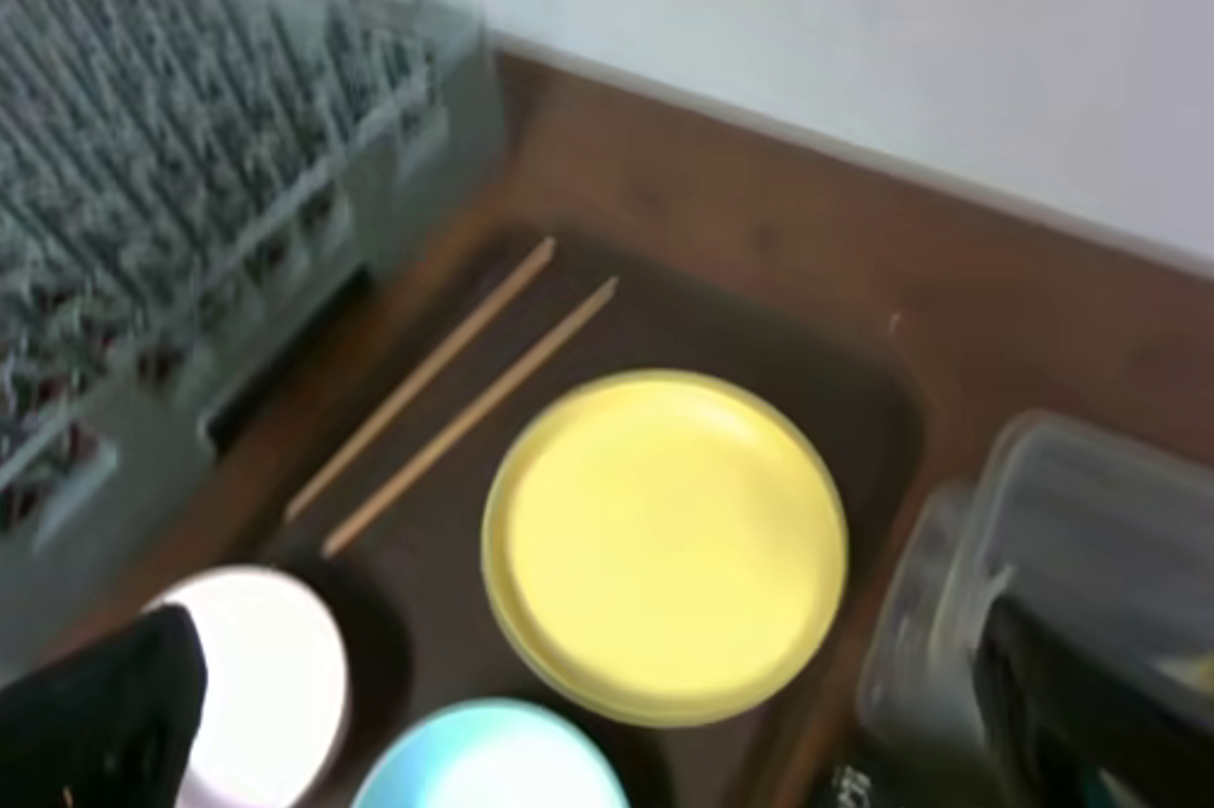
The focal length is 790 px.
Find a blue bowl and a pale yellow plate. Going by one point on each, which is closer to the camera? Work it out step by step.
Blue bowl: at (492, 763), depth ≈ 35.1 cm
Pale yellow plate: at (663, 518), depth ≈ 42.7 cm
Depths: 35.1 < 42.7
Answer: blue bowl
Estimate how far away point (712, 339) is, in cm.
48.9
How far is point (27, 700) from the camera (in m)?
0.072
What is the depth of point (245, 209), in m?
0.554
